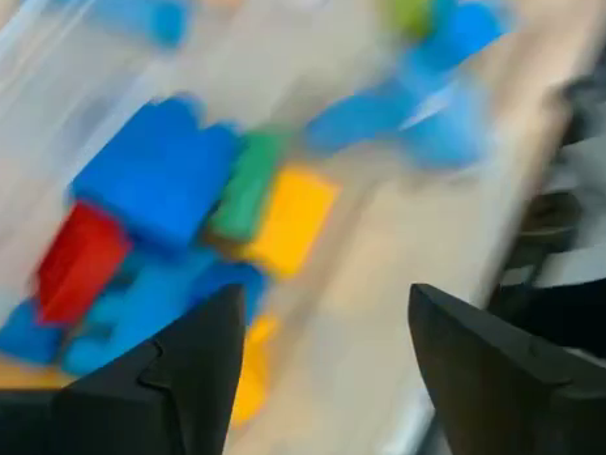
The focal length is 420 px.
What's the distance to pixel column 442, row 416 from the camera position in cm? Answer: 8.9
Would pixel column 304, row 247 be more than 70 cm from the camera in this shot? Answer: Nope.
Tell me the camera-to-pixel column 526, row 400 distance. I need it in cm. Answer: 6.2
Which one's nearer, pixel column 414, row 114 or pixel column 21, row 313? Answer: pixel column 21, row 313
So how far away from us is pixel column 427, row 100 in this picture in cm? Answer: 31.8
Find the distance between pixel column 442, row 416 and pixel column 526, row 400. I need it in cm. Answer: 3.0
